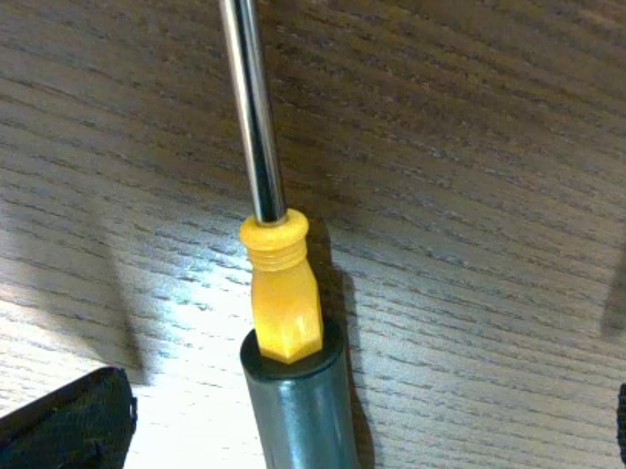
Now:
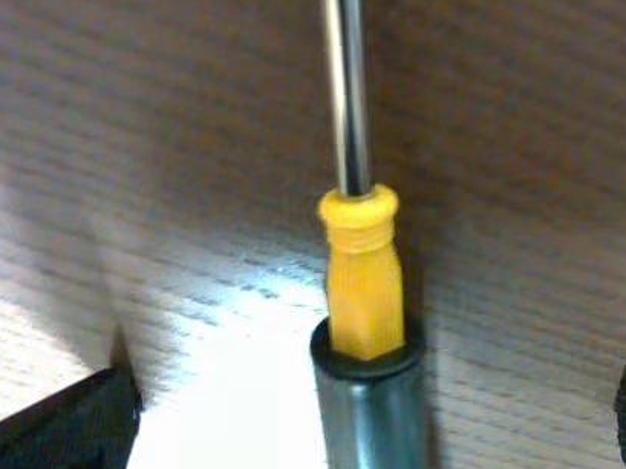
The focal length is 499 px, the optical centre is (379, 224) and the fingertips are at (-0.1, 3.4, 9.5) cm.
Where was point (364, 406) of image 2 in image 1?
[291, 402]
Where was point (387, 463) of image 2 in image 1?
[316, 453]
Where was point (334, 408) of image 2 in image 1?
[264, 407]
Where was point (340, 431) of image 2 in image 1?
[271, 427]
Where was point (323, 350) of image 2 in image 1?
[251, 356]
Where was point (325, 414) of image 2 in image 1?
[257, 412]
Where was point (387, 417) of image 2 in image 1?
[313, 411]
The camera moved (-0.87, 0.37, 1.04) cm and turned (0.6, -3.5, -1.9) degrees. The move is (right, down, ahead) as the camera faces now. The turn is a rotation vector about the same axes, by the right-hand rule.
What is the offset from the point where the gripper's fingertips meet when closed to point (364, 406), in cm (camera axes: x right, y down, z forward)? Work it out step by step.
In image 1: (291, 402)
Lens distortion: small
Corrected for the turn = (291, 402) rotated by (-0.6, 3.5, 1.9) degrees = (316, 404)
Parallax in x = 316 - 364 = -48 px
Pixels from centre = 316 - 379 = -63 px
Depth = (focal length * move right - pixels from centre * move ahead) / parallax = (499 * (-0.87) - (-63) * 1.04) / (-48) = (-434.13 - (-65.52)) / (-48) = -368.61 / (-48) = 7.7 cm
Right of the camera = (x - centre x) * depth / focal length = (364 - 379) * 7.7 / 499 = -0.2 cm
Down from the camera = (y - centre y) * depth / focal length = (406 - 224) * 7.7 / 499 = 2.8 cm
From the fingertips = (right, down, depth) - fingertips = (-0.2, 2.8, 7.7) - (-0.1, 3.4, 9.5) = (-0.1, -0.6, -1.8) cm
Between the fingers? maybe
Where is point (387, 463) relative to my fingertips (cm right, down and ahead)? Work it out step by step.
In image 1: (316, 453)
Lens distortion: small
Corrected for the turn = (316, 453) rotated by (-0.6, 3.5, 1.9) degrees = (339, 456)
Parallax in x = 339 - 387 = -48 px
Pixels from centre = 339 - 379 = -40 px
Depth = (focal length * move right - pixels from centre * move ahead) / parallax = (499 * (-0.87) - (-40) * 1.04) / (-48) = (-434.13 - (-41.6)) / (-48) = -392.53 / (-48) = 8.2 cm
Right of the camera = (x - centre x) * depth / focal length = (387 - 379) * 8.2 / 499 = 0.1 cm
Down from the camera = (y - centre y) * depth / focal length = (463 - 224) * 8.2 / 499 = 3.9 cm
From the fingertips = (right, down, depth) - fingertips = (0.1, 3.9, 8.2) - (-0.1, 3.4, 9.5) = (0.2, 0.5, -1.3) cm
Between the fingers? yes
